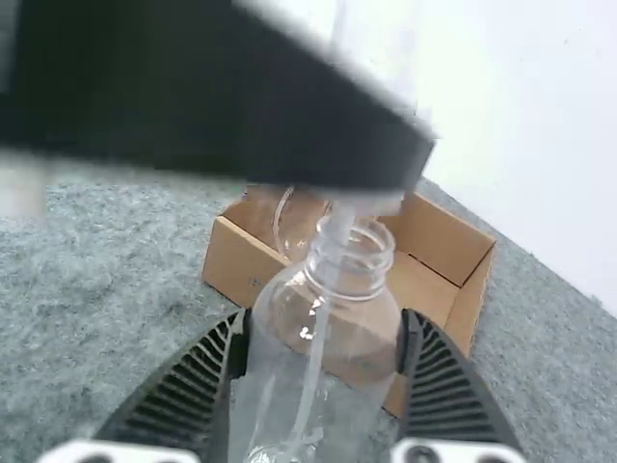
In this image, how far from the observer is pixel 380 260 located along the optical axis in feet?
0.36

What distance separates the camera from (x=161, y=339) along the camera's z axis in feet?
0.75

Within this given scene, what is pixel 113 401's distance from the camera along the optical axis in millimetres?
200

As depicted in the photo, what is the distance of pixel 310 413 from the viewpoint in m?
0.12

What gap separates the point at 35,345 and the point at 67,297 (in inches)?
1.20

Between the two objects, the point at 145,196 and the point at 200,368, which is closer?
the point at 200,368

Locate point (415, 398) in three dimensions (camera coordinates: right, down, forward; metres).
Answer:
(0.023, 0.035, 0.092)

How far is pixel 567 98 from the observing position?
1.189 ft

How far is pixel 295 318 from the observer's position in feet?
0.39

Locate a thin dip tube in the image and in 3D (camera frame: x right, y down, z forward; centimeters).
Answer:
(318, 333), at (0.4, 2.7, 11.5)

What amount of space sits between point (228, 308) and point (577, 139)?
1.025 feet

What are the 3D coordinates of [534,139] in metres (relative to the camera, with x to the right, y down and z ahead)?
(0.198, -0.079, 0.379)

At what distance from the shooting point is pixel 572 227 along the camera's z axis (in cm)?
36.5

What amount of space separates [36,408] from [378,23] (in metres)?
0.44

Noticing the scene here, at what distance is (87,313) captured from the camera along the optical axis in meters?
0.23

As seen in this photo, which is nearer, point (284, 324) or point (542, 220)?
point (284, 324)

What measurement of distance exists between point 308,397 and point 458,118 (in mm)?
360
